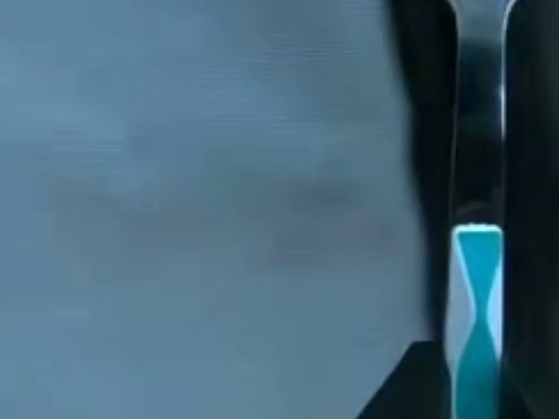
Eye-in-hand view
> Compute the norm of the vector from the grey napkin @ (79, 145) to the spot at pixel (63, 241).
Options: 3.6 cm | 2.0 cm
2.0 cm
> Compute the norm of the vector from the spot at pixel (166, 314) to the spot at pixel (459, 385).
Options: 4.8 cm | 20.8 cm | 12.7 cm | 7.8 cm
7.8 cm
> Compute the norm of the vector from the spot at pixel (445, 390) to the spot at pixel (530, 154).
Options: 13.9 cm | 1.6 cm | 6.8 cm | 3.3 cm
6.8 cm
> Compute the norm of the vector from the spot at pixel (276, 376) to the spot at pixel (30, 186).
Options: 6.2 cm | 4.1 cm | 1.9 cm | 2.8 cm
6.2 cm
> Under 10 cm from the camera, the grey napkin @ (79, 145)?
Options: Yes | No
No
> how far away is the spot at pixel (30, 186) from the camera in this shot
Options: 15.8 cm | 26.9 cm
15.8 cm
